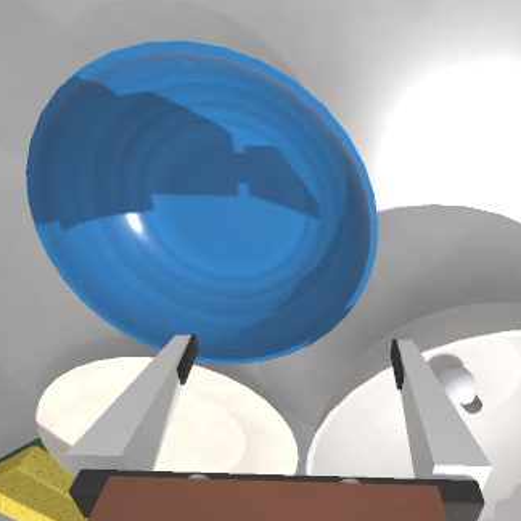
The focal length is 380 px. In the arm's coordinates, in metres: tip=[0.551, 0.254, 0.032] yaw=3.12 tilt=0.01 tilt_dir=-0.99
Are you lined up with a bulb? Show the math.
Bulb: at (460, 388)
Where the gripper would land: (305, 251)
Gap right in the picture ~ 0.093 m
Gap up in the picture ~ -0.081 m
Picture right, in the arm's axes = (cos(yaw), sin(yaw)) = (cos(3.12), sin(3.12)) = (-1.000, 0.022)
Picture up, in the arm's axes = (-sin(yaw), cos(yaw)) = (-0.022, -1.000)
Move = gap right * picture right + gap up * picture up = 0.093 * (-1.000, 0.022) + (-0.081) * (-0.022, -1.000) = (-0.091, 0.083) m
Goal = tip + move = (0.551, 0.254) + (-0.091, 0.083) = (0.460, 0.337) m
Length of the move = sqrt((-0.091)**2 + 0.083**2) = 0.123 m
Lined up (within 0.02 m)? 0.123 >= 0.02, so no
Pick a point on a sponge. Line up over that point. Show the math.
Sponge: at (32, 492)
Where the gripper would land: (305, 251)
Gap right in the picture ~ -0.215 m
Gap up in the picture ~ -0.209 m
Picture right, in the arm's axes = (cos(yaw), sin(yaw)) = (cos(3.12), sin(3.12)) = (-1.000, 0.022)
Picture up, in the arm's axes = (-sin(yaw), cos(yaw)) = (-0.022, -1.000)
Move = gap right * picture right + gap up * picture up = -0.215 * (-1.000, 0.022) + (-0.209) * (-0.022, -1.000) = (0.220, 0.204) m
Goal = tip + move = (0.551, 0.254) + (0.220, 0.204) = (0.771, 0.458) m
Length of the move = sqrt(0.220**2 + 0.204**2) = 0.300 m
Lined up to begin with (within 0.02 m)? 0.300 >= 0.02, so no
